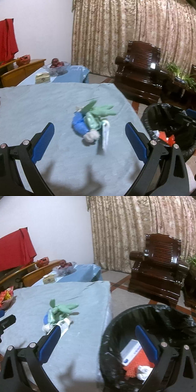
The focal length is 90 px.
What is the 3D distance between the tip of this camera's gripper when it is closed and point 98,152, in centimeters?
16.4

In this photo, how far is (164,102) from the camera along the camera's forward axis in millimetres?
1347

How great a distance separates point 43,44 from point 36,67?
73.0 centimetres

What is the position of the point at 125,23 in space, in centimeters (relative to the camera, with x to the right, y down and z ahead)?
(65.2, -163.5, 147.6)

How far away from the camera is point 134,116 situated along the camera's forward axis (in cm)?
35.0

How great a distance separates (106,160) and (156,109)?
0.370 meters

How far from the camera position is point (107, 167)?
198 millimetres

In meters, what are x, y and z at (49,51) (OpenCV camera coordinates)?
(-1.060, -1.060, 1.685)

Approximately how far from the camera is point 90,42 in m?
2.049

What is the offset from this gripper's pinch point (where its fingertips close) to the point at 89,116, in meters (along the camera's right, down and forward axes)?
(-0.015, 0.021, 0.149)

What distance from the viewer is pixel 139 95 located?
4.327 ft

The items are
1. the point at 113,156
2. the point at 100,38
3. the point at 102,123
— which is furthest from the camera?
the point at 100,38

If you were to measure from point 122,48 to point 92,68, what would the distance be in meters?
0.961

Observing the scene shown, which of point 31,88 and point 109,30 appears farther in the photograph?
point 109,30

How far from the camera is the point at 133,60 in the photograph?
165.8 centimetres

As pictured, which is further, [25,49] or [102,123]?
[25,49]

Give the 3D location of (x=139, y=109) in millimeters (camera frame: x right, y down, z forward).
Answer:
(589, 164, 1233)

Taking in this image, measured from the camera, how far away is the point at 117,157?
224 mm

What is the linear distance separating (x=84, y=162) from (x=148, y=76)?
183.6 centimetres

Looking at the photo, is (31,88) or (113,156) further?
(31,88)

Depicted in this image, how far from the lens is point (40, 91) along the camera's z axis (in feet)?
1.615

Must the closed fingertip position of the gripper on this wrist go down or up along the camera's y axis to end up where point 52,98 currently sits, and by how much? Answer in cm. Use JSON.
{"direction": "up", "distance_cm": 3.5}

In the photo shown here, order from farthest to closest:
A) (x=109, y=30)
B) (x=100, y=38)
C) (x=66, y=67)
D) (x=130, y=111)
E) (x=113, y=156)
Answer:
(x=100, y=38)
(x=109, y=30)
(x=66, y=67)
(x=130, y=111)
(x=113, y=156)

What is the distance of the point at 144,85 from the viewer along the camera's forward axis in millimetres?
1228

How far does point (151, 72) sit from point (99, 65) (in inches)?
50.70

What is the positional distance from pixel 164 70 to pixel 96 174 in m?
1.448

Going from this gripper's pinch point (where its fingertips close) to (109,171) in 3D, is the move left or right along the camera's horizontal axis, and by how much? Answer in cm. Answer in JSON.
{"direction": "right", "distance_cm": 4.7}
